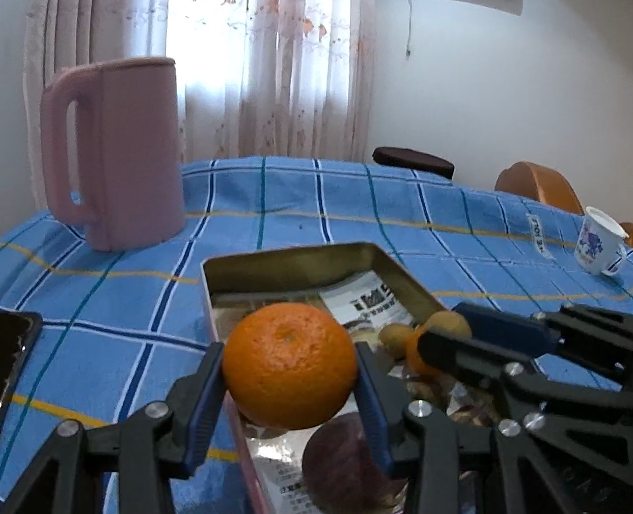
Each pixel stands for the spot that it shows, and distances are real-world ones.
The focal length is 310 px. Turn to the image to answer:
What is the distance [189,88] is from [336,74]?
4.028 ft

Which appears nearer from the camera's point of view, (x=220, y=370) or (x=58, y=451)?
(x=58, y=451)

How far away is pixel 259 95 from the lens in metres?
1.268

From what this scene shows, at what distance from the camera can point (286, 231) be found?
378 mm

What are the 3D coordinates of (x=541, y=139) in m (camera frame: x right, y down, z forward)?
(1.826, -0.958, 1.893)

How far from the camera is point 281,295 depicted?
259mm

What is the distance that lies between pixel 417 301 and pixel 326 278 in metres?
0.085

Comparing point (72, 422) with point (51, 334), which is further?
point (51, 334)

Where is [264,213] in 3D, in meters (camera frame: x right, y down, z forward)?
(-0.069, -0.058, 0.409)

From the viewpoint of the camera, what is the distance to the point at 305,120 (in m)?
1.699

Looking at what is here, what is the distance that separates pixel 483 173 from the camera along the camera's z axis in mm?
2253

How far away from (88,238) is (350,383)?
0.343 metres

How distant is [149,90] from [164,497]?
13.26 inches

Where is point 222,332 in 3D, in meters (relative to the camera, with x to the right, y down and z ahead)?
(-0.068, 0.054, 0.214)

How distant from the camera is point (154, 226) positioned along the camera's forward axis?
31.8cm

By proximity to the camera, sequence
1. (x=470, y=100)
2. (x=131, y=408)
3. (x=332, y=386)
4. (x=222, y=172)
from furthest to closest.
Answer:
(x=470, y=100)
(x=222, y=172)
(x=131, y=408)
(x=332, y=386)

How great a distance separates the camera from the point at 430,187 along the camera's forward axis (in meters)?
0.455

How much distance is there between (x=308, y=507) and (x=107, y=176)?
0.332 metres

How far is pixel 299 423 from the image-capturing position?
9.0cm

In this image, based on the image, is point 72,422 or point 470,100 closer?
point 72,422

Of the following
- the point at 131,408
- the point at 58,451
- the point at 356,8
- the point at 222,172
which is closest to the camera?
the point at 58,451

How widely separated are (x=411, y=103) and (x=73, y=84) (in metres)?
2.600

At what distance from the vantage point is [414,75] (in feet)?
7.136
